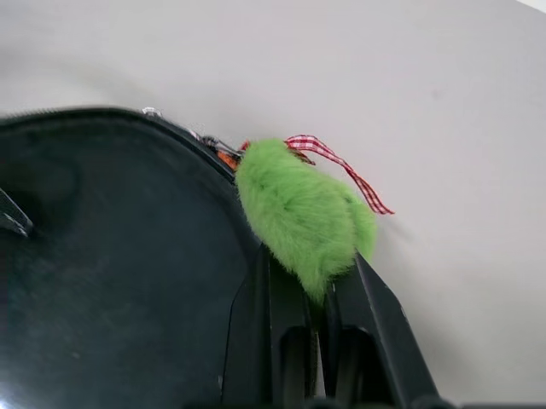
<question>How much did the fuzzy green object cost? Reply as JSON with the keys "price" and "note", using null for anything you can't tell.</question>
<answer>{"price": null, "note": "The photo doesn't show what it cost, so I can't tell."}</answer>
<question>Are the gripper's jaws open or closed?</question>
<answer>Mostly closed</answer>
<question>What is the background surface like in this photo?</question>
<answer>A plain, pale grey surface</answer>
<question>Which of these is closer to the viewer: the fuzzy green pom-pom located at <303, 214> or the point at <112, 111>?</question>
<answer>fuzzy green pom-pom located at <303, 214></answer>
